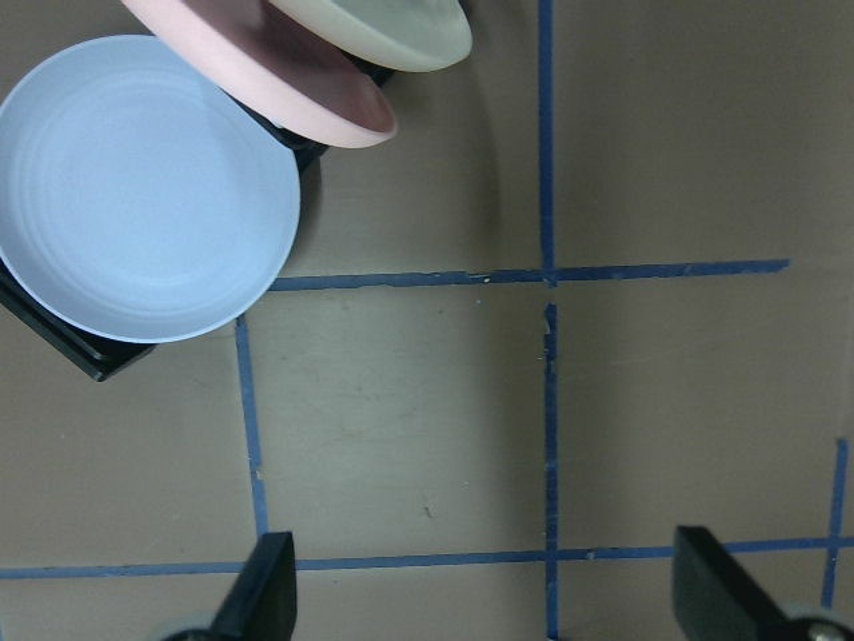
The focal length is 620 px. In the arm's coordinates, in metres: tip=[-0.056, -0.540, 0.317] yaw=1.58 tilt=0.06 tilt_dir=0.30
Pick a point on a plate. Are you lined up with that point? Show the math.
Plate: pixel (150, 199)
Spot straight below the gripper: (442, 326)
Gap right in the picture ≈ -0.206 m
Gap up in the picture ≈ 0.102 m
Picture right, in the arm's axes = (cos(yaw), sin(yaw)) = (cos(1.58), sin(1.58)) = (-0.009, 1.000)
Picture up, in the arm's axes = (-sin(yaw), cos(yaw)) = (-1.000, -0.009)
Move = gap right × picture right + gap up × picture up = -0.206 × (-0.009, 1.000) + 0.102 × (-1.000, -0.009) = (-0.100, -0.207) m
Goal = tip + move = (-0.056, -0.540) + (-0.100, -0.207) = (-0.156, -0.747) m
Length of the move = √((-0.100)² + (-0.207)²) = 0.230 m
Lined up (within 0.02 m)? 0.230 ≥ 0.02, so no
